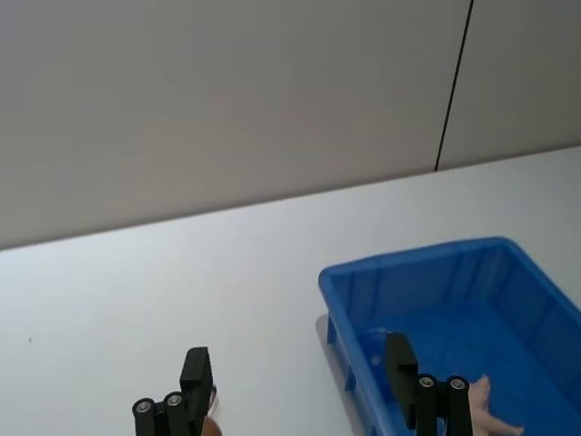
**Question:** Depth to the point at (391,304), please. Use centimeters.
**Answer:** Depth: 38.0 centimeters.

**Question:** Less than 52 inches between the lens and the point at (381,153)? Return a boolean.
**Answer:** true

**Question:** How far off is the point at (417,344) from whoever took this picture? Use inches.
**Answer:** Depth: 14.5 inches.

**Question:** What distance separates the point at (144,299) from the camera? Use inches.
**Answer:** I'd estimate 16.1 inches.

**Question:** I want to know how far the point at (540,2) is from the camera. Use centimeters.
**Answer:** 49.4 centimeters or so.

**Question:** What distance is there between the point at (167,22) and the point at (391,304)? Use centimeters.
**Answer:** It's about 32.7 centimeters.

